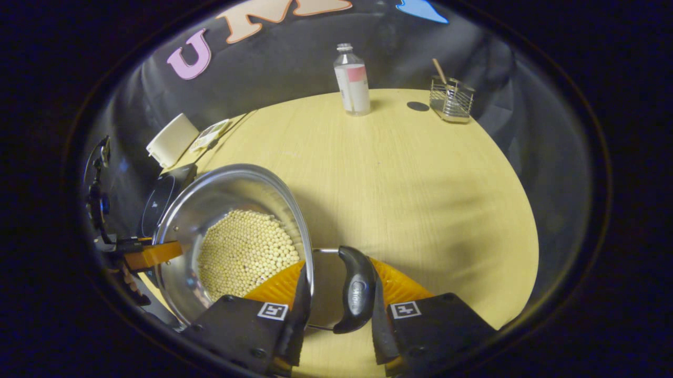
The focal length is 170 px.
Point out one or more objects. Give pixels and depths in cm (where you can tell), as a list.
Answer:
- wire holder (451, 100)
- pot (221, 194): 20.3 cm
- clear bottle (353, 81)

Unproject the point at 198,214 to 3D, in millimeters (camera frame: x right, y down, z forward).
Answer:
(-227, 39, 202)

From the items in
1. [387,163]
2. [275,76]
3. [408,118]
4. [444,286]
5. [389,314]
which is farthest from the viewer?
[275,76]

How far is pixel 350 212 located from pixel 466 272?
18.1 cm

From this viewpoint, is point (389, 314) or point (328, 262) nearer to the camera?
point (389, 314)

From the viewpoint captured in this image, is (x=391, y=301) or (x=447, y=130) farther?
(x=447, y=130)

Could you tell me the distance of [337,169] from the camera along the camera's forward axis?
262 millimetres

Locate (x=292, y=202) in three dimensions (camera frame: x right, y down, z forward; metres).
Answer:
(-0.038, 0.008, 0.137)

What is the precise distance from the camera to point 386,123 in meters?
0.31

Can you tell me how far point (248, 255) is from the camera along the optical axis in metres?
0.18

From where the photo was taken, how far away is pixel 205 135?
1.462 ft

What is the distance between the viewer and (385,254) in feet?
0.58

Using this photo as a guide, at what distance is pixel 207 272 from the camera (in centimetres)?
17.2

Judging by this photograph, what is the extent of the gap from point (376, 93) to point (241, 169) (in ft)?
1.48

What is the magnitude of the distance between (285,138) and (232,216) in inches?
8.78

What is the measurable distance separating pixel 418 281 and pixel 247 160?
392 millimetres

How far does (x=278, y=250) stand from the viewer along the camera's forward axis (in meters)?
0.18

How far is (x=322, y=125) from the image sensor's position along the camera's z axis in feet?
1.13
